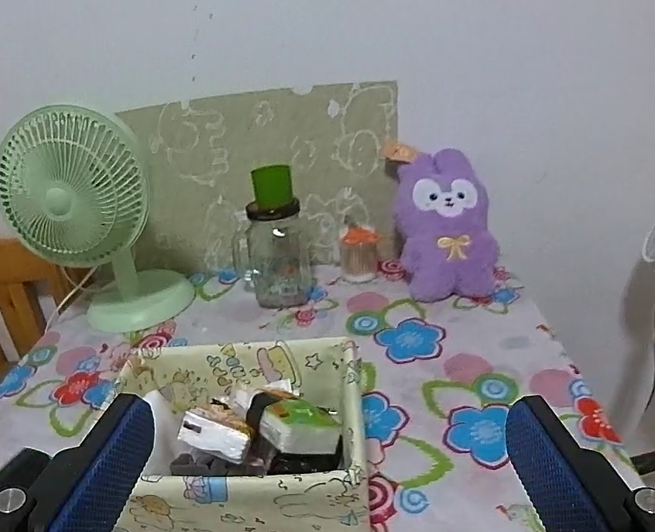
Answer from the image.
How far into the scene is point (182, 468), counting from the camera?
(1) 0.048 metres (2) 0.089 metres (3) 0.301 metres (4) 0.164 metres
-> 3
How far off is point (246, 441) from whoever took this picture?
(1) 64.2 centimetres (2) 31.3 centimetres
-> 2
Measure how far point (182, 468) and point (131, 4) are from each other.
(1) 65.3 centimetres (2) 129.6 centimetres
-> 1
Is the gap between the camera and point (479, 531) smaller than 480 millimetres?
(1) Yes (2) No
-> 1
